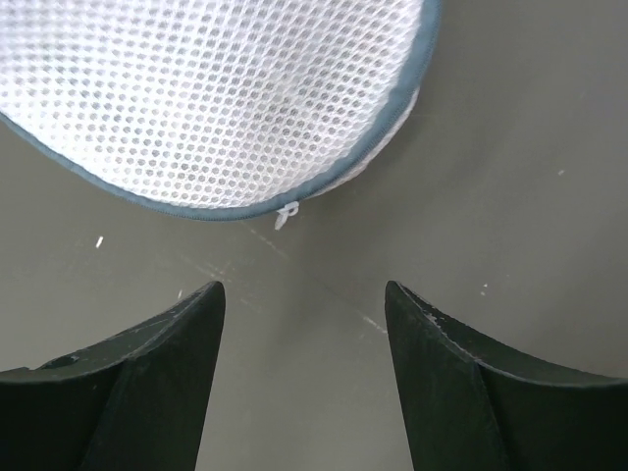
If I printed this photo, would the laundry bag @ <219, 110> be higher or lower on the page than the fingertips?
The laundry bag @ <219, 110> is higher in the photo.
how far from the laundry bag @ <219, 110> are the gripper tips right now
Estimated at 7.6 cm.
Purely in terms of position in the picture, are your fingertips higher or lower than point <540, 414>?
In the picture, the fingertips appear higher than point <540, 414>.
